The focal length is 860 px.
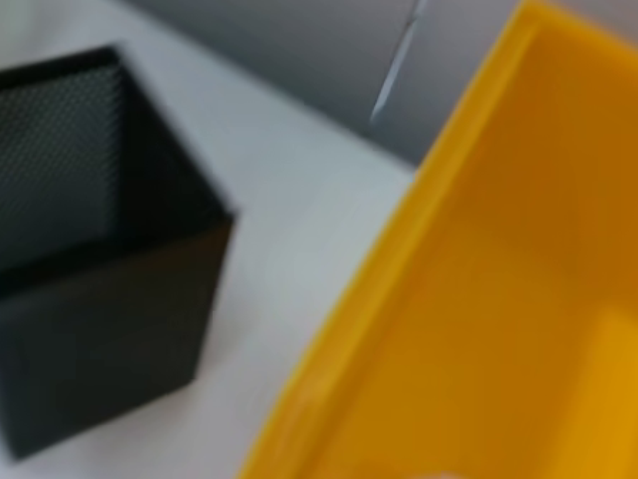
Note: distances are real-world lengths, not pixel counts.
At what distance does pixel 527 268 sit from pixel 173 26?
23.2 centimetres

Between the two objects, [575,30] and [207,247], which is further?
[575,30]

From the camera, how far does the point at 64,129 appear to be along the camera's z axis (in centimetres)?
27.1

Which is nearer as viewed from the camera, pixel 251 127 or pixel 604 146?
pixel 604 146

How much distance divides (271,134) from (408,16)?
0.088m

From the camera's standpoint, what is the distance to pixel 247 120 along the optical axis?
1.334 feet

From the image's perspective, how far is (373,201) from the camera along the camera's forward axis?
0.397 m

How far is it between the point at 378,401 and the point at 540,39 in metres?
0.147

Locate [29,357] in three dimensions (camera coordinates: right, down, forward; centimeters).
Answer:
(-8.1, 3.3, 24.1)

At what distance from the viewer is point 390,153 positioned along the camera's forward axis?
483 mm

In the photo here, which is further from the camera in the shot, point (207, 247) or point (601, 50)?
point (601, 50)

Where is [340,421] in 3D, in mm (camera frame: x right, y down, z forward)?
(8, 69, 325)

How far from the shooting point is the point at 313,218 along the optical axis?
382 mm

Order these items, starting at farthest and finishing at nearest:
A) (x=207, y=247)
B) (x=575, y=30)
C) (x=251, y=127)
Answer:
(x=251, y=127) → (x=575, y=30) → (x=207, y=247)

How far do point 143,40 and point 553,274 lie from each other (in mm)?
222

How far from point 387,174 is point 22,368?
0.213m

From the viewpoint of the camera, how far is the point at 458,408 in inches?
13.51

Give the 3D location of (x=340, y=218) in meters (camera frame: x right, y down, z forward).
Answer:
(0.010, -0.009, 0.386)

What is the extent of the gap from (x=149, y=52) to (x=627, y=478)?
0.283 meters

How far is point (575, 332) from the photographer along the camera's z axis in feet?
1.238

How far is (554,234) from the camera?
37.0cm

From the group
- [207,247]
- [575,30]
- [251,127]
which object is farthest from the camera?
[251,127]

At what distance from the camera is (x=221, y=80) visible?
0.418 meters
